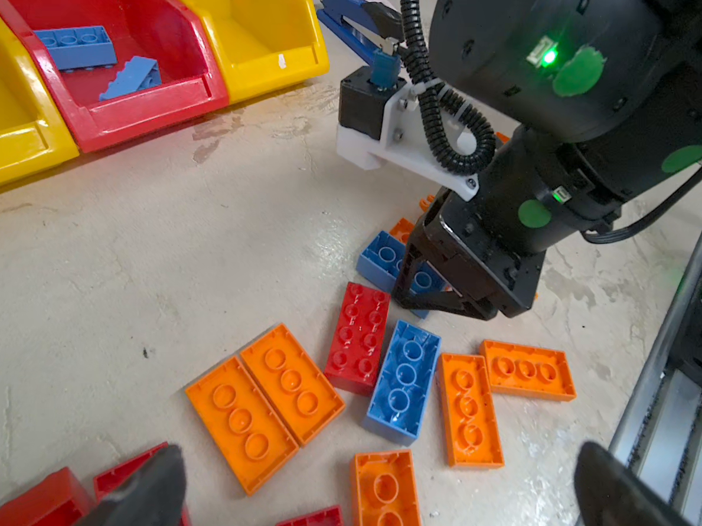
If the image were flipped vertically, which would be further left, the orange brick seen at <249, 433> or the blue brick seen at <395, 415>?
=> The orange brick
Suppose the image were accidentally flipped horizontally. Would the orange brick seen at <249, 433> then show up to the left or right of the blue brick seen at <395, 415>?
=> Right
